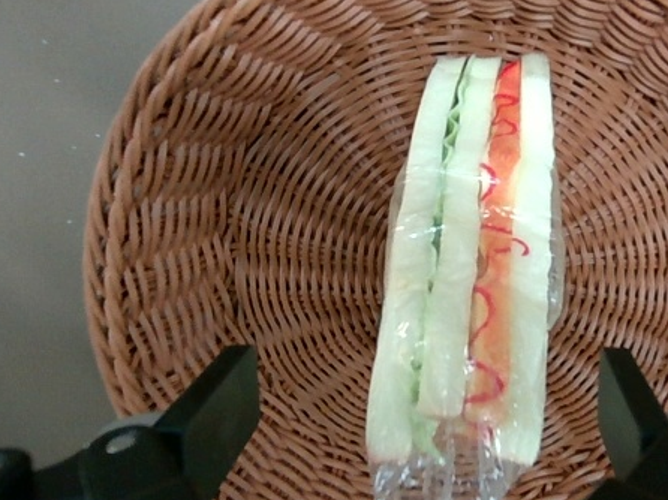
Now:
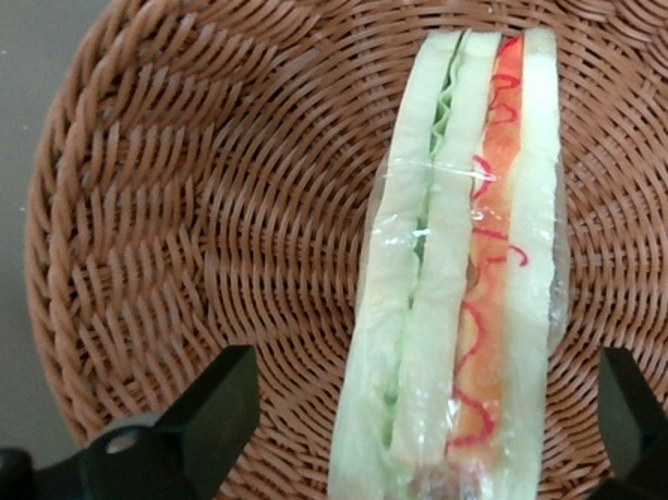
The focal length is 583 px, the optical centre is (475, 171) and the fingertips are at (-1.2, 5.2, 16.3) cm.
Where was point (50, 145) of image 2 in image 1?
[108, 160]
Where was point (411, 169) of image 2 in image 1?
[427, 176]
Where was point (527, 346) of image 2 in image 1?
[530, 320]
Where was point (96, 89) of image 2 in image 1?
[151, 110]
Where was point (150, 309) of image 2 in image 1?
[188, 309]
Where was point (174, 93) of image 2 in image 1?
[214, 114]
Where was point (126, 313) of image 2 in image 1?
[168, 312]
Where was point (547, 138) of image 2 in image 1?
[543, 148]
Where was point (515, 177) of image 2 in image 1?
[517, 181]
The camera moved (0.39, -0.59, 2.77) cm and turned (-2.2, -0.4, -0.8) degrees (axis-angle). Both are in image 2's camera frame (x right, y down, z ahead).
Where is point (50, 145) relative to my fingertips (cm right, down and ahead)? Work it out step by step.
In image 1: (108, 160)
Lens distortion: small
Corrected for the turn = (108, 160) rotated by (2.2, 0.4, 0.8) degrees = (113, 133)
Parallax in x = 113 − 50 = 63 px
Pixels from centre = 113 − 475 = -362 px
Depth = (focal length × move right − pixels from centre × move ahead) ÷ parallax = (583 × 0.39 − (-362) × 2.77) ÷ 63 = (227.37 − (-1002.74)) ÷ 63 = 1230.11 ÷ 63 = 19.5 cm
Right of the camera ≈ -14.4 cm
Down from the camera ≈ -0.8 cm
Offset = (right, down, depth) − fingertips = (-14.4, -0.8, 19.5) − (-1.2, 5.2, 16.3) = (-13.2, -6.0, 3.2) cm
Is that point where the fingertips would close? no
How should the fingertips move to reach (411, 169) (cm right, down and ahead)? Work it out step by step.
In image 1: (427, 176)
Lens distortion: small
Corrected for the turn = (427, 176) rotated by (2.2, 0.4, 0.8) degrees = (431, 153)
Parallax in x = 431 − 411 = 20 px
Pixels from centre = 431 − 475 = -44 px
Depth = (focal length × move right − pixels from centre × move ahead) ÷ parallax = (583 × 0.39 − (-44) × 2.77) ÷ 20 = (227.37 − (-121.88)) ÷ 20 = 349.25 ÷ 20 = 17.5 cm
Right of the camera = (x − centre x) × depth ÷ focal length = (411 − 475) × 17.5 ÷ 583 = -1.9 cm
Down from the camera = (y − centre y) × depth ÷ focal length = (169 − 171) × 17.5 ÷ 583 = -0.1 cm
Offset = (right, down, depth) − fingertips = (-1.9, -0.1, 17.5) − (-1.2, 5.2, 16.3) = (-0.7, -5.3, 1.2) cm
Is that point where the fingertips would close? no
